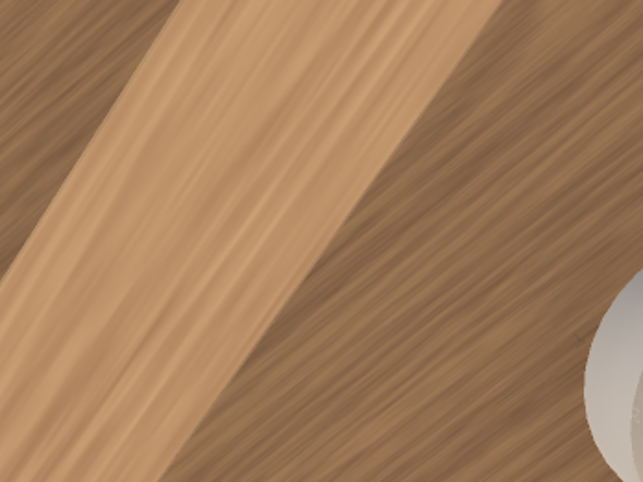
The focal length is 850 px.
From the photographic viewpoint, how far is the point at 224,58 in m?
0.114

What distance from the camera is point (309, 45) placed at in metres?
0.116

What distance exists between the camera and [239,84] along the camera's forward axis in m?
0.116

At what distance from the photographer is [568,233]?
152mm

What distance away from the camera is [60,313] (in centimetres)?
11.8

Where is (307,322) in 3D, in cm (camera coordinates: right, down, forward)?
(-0.3, 1.4, 14.7)

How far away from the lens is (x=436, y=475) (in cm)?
15.8

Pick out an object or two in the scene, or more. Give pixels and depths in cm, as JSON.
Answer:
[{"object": "block", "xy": [196, 207], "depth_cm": 11.8}]

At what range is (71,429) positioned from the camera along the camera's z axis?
12.2 cm

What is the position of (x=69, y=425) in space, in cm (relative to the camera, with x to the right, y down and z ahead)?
(-3.7, 2.8, 12.2)

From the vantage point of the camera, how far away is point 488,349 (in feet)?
0.506
